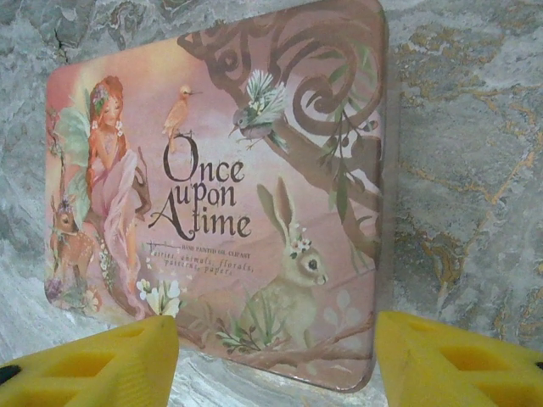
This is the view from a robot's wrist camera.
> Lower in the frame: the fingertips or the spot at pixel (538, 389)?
the spot at pixel (538, 389)
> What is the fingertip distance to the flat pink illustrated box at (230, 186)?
about 9.4cm
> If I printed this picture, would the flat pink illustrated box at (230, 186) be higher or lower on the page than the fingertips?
higher
